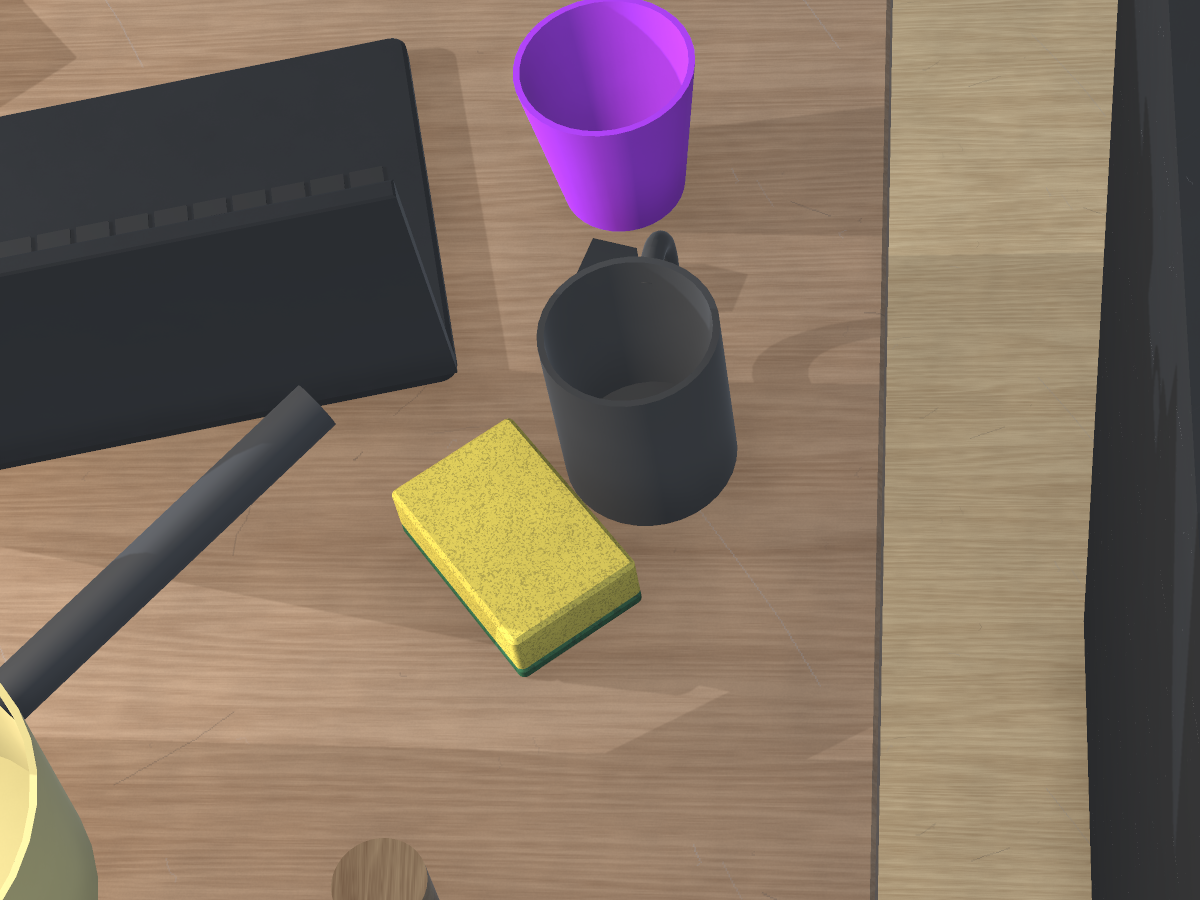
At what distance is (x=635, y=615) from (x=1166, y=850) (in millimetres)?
252

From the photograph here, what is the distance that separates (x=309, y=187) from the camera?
1.303 m

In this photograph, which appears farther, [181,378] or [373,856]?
[181,378]

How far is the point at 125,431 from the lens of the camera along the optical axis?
1231mm

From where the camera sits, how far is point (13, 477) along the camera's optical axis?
124.5cm

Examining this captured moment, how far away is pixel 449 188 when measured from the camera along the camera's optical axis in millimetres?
1307

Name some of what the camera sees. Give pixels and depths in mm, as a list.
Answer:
- sponge [517,547]: 1156 mm

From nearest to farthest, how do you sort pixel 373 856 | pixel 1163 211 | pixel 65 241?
pixel 373 856, pixel 1163 211, pixel 65 241

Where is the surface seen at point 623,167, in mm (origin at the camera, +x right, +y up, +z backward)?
(11, 127, -1229)

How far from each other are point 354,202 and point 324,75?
29.4 cm

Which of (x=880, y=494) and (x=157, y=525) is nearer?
(x=157, y=525)

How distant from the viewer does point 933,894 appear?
2.035m

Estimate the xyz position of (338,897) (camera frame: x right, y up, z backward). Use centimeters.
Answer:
(-10.2, -17.5, -106.9)

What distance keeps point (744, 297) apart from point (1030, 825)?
915 mm

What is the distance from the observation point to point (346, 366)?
1208mm

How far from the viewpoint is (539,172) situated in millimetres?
1306

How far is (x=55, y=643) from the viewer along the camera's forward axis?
107.6 centimetres

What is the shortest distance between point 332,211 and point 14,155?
33.1cm
